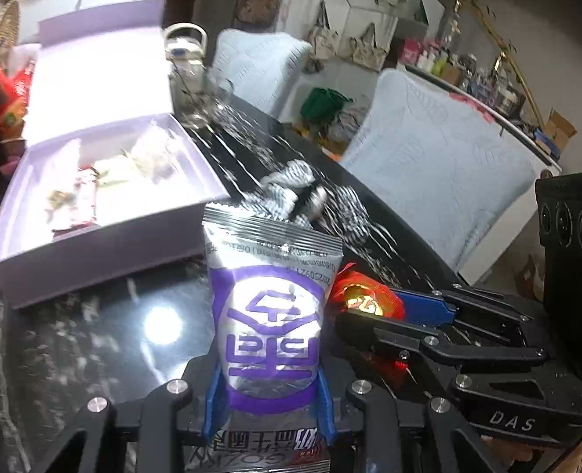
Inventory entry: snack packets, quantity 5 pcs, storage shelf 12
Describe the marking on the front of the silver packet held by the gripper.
a purple circular emblem
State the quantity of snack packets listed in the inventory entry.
5 pcs
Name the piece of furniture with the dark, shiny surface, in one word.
table
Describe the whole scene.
A black robotic gripper holds a shiny packet above a dark, glossy table. An open box, a glass pitcher and other wrapped items are on the table, with pale-covered chairs beside it. Bags hang in the background near a cluttered shelf.
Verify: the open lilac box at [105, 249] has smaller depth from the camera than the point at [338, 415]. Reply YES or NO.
NO
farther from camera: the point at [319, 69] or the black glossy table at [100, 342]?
the point at [319, 69]
